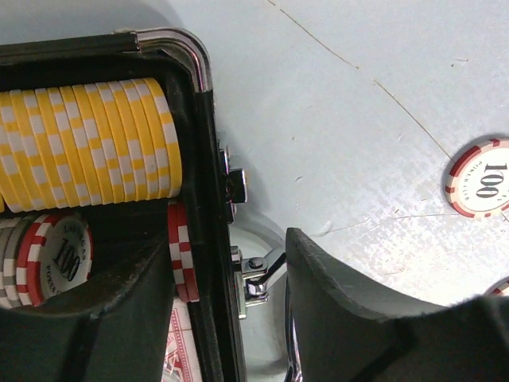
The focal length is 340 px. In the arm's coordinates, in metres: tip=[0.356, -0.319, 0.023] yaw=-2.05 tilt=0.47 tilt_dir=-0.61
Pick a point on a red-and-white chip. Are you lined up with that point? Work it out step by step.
Red-and-white chip: at (490, 179)
Where the gripper would land: (233, 232)
Gap right in the picture: about 0.120 m
Gap up in the picture: about 0.018 m
Picture right, in the arm's axes = (cos(yaw), sin(yaw)) = (cos(-2.05), sin(-2.05)) = (-0.461, -0.887)
Picture up, in the arm's axes = (-sin(yaw), cos(yaw)) = (0.887, -0.461)
Move = gap right * picture right + gap up * picture up = 0.120 * (-0.461, -0.887) + 0.018 * (0.887, -0.461) = (-0.039, -0.115) m
Goal = tip + move = (0.356, -0.319) + (-0.039, -0.115) = (0.317, -0.434) m
Distance to move = sqrt((-0.039)^2 + (-0.115)^2) = 0.121 m
Lined up (within 0.02 m)? 0.121 >= 0.02, so no
